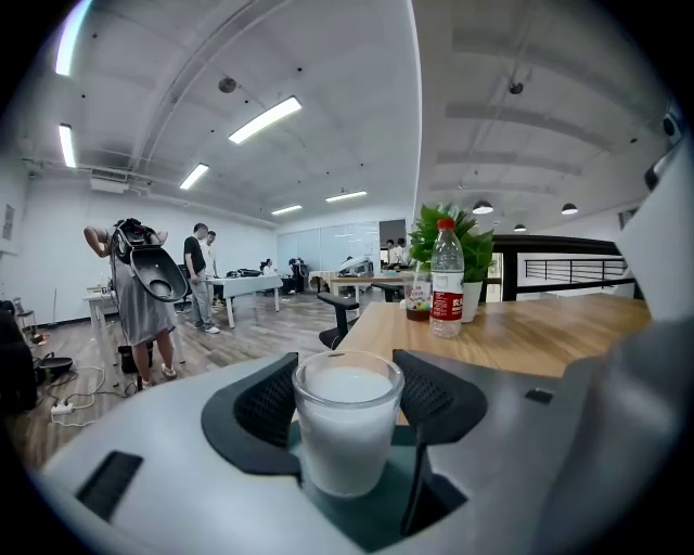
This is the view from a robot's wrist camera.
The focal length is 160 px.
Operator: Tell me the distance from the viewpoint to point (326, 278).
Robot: Looks like 516.0 cm.
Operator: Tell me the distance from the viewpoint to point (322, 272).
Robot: Looks like 523.8 cm.
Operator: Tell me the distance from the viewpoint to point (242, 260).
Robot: Looks like 502.2 cm.
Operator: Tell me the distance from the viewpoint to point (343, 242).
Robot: Looks like 566.3 cm.
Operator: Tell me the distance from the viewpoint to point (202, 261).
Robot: Looks like 204.3 cm.
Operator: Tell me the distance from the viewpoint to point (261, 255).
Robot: Looks like 578.0 cm.
